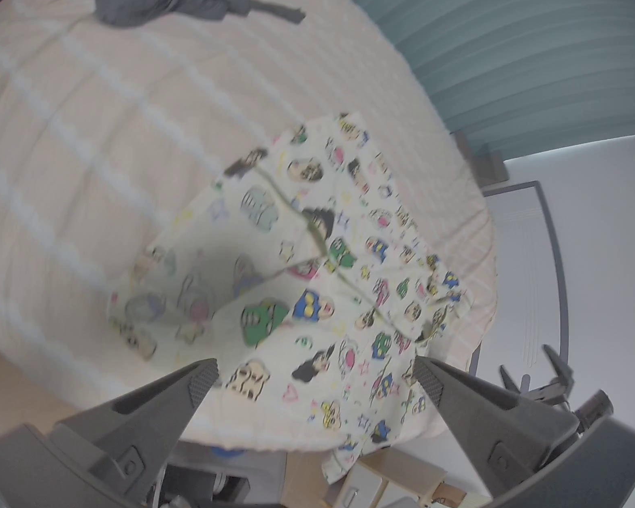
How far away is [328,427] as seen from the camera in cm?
22.5

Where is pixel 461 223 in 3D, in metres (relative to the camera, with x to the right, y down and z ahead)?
(0.542, -0.116, 0.690)

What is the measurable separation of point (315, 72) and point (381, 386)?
0.578m

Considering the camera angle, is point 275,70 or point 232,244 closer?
point 232,244

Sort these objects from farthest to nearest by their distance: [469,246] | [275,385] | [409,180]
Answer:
1. [469,246]
2. [409,180]
3. [275,385]

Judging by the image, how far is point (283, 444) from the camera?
0.209 meters

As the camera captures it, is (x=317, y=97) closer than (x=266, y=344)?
No

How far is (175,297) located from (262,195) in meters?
0.137

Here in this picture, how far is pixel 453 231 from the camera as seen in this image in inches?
24.99

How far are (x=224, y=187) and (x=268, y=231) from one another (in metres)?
0.065

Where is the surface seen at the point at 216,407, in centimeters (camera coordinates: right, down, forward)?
(-9.9, 15.1, 16.4)

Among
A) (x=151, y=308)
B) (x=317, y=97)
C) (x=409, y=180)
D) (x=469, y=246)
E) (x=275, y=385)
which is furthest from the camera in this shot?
(x=469, y=246)

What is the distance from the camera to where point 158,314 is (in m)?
0.145

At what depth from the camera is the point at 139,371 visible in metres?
0.127

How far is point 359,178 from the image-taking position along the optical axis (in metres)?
0.341

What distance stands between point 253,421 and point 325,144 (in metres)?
0.375

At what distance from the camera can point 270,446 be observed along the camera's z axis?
20.1 centimetres

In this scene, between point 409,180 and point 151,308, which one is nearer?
point 151,308

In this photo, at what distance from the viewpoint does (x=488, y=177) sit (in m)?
1.191

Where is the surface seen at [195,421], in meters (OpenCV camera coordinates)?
(-0.118, 0.162, 0.150)

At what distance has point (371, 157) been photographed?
14.48 inches

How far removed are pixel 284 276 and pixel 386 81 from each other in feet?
2.287

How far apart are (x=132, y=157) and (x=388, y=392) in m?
0.486
